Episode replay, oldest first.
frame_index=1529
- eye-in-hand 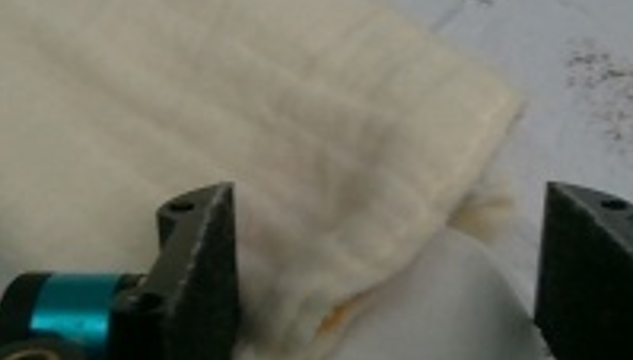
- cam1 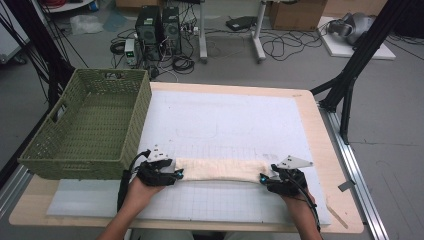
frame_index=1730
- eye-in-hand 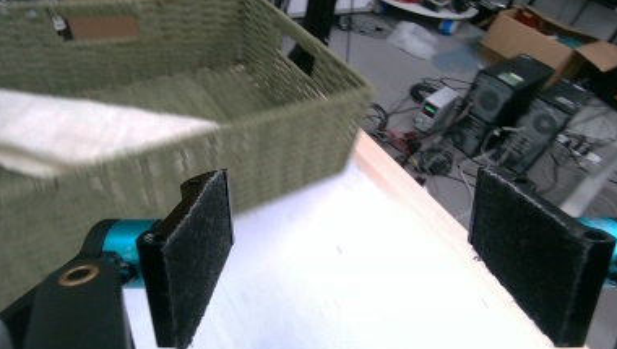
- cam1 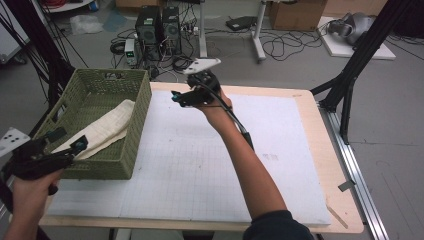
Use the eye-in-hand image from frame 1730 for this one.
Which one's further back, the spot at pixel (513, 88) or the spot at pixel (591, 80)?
The spot at pixel (591, 80).
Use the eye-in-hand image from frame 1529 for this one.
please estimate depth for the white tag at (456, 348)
9.3cm.
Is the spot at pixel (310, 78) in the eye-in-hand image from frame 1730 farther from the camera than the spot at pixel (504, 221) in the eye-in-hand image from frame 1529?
Yes.
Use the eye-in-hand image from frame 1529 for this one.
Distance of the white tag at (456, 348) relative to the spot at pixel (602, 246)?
2.6cm.
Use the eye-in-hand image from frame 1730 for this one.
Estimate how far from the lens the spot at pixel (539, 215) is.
7.2cm.
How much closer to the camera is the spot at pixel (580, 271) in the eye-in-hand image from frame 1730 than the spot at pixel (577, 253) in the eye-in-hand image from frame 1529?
2.2cm.
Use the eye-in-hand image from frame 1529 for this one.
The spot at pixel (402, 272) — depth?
9.6cm.
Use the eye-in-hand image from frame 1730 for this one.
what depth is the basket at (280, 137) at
31.0cm.
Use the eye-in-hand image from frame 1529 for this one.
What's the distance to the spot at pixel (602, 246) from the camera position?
7.7cm.
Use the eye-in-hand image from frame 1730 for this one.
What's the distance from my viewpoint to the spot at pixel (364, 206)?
39.5cm.
